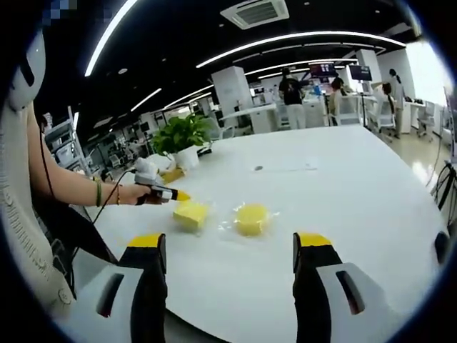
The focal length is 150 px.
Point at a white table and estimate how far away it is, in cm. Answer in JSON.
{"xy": [343, 178], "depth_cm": 39.9}
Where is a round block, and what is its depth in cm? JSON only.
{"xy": [251, 218], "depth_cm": 34.4}
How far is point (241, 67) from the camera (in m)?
5.222
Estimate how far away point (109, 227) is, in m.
0.514
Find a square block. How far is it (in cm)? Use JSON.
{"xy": [191, 214], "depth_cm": 41.9}
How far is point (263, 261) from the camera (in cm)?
26.4
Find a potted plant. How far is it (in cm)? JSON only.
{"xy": [182, 137], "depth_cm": 79.3}
